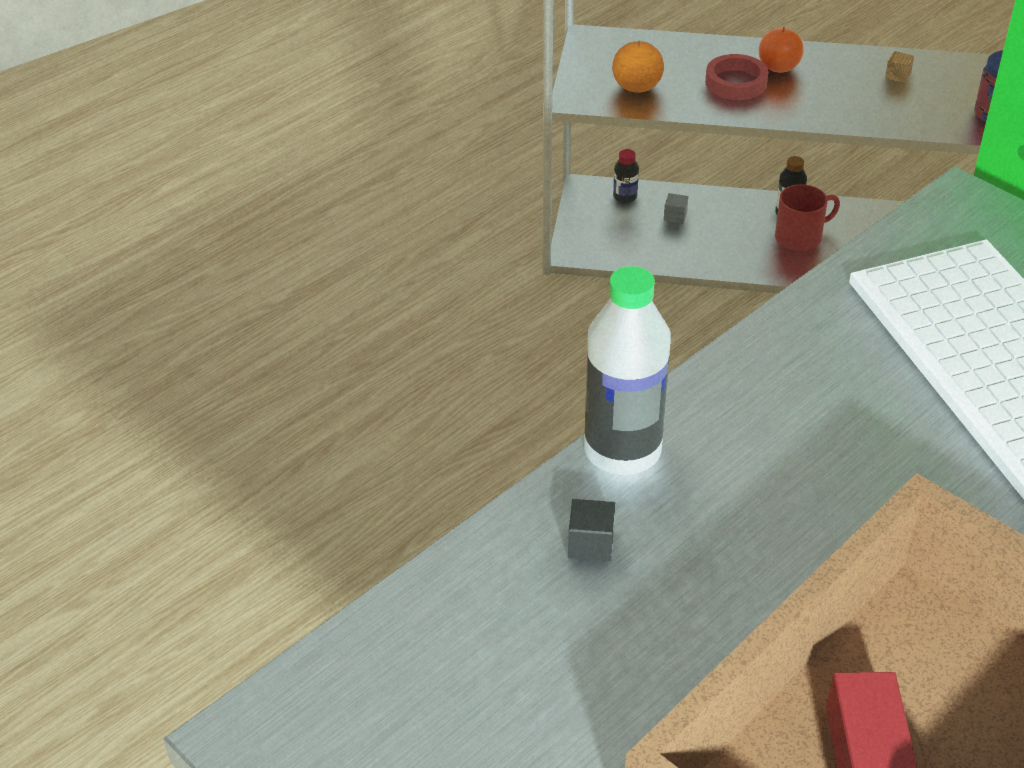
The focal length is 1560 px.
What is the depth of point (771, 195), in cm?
286.5
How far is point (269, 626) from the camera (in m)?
2.178
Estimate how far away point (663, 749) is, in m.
0.890
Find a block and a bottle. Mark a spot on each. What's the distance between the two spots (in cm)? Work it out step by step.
Block: pixel (591, 529), depth ~ 106.9 cm
Bottle: pixel (626, 377), depth ~ 108.0 cm
Difference in the image plane ~ 10.7 cm
Depth difference = 108.0 - 106.9 = 1.1 cm
Total distance = sqrt(difference in the image plane**2 + depth difference**2) = sqrt(10.7**2 + 1.1**2) = 10.8 cm
